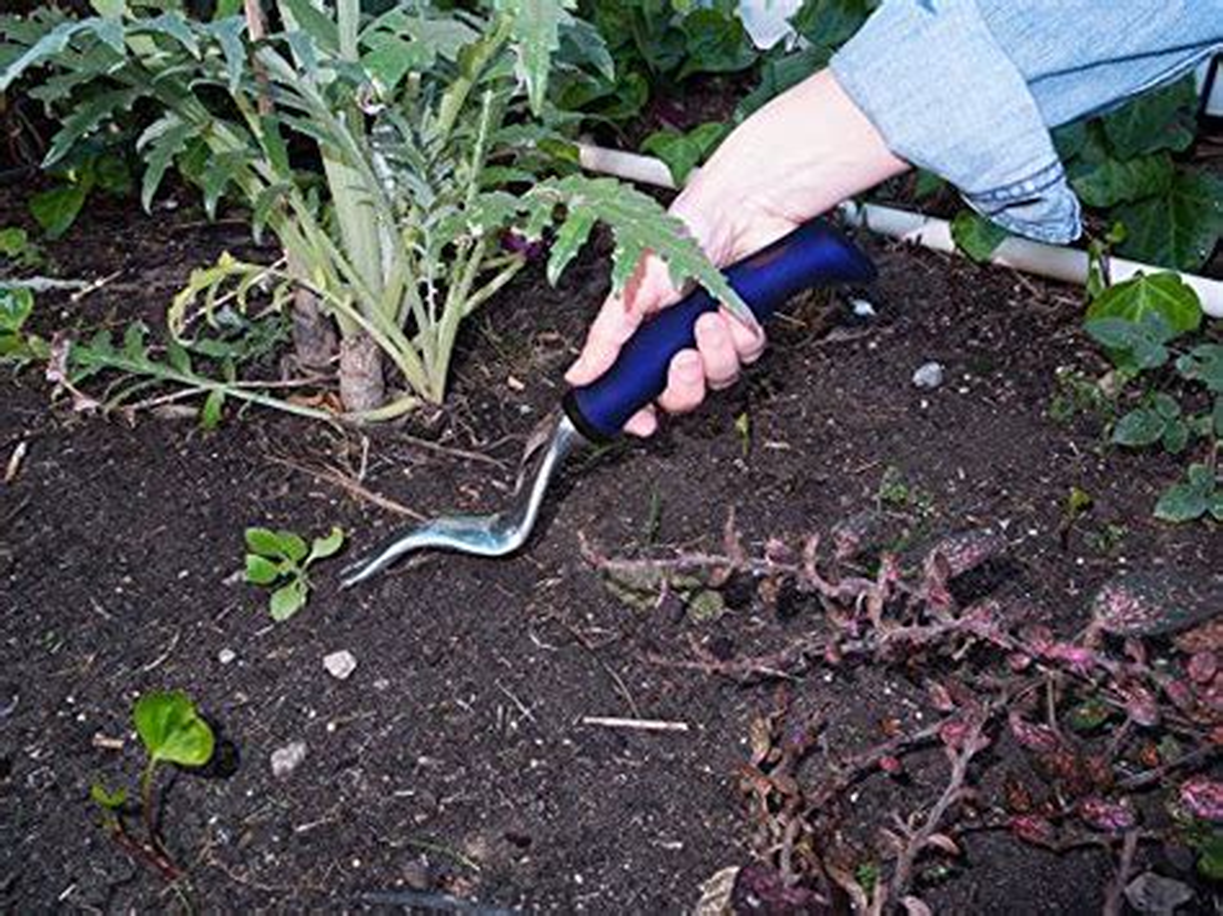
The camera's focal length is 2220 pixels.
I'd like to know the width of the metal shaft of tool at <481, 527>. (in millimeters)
22 mm.
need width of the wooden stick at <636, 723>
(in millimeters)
4 mm.
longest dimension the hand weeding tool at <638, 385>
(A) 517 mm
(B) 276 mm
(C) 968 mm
B
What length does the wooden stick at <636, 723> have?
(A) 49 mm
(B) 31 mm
A
